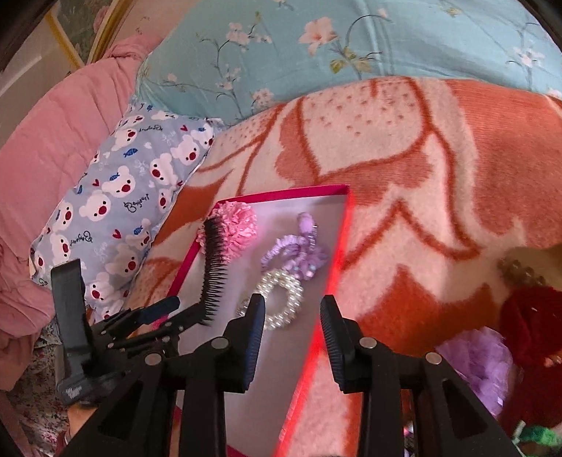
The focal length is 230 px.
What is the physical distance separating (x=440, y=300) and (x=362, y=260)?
3.39 inches

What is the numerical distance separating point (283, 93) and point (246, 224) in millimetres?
280

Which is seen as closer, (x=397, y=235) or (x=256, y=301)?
(x=256, y=301)

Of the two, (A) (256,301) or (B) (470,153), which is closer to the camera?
(A) (256,301)

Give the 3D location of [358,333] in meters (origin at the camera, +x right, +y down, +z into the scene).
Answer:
(0.031, 0.042, 0.080)

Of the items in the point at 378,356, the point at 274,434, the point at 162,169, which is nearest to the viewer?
the point at 378,356

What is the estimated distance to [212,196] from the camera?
40.8 cm

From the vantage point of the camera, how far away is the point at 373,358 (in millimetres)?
64

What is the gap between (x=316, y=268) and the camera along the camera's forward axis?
0.636 ft

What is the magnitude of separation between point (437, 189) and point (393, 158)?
0.071 meters

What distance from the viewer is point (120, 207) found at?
14.33 inches

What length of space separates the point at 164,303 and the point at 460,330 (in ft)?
1.007

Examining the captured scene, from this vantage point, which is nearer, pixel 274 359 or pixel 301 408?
pixel 301 408

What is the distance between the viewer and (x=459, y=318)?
0.451 feet

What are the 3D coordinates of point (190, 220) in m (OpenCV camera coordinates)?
(-0.175, -0.016, 0.410)

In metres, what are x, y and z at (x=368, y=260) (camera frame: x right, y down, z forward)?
(0.085, 0.030, 0.205)

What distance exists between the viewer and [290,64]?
32.4cm

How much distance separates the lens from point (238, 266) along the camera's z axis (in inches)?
10.71

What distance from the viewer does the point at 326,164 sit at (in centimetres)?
30.1

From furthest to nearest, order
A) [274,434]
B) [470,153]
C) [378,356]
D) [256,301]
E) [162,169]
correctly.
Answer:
1. [162,169]
2. [470,153]
3. [274,434]
4. [256,301]
5. [378,356]

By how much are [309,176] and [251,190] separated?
0.103 m

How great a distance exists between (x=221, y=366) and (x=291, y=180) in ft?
0.920

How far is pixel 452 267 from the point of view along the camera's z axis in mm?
165
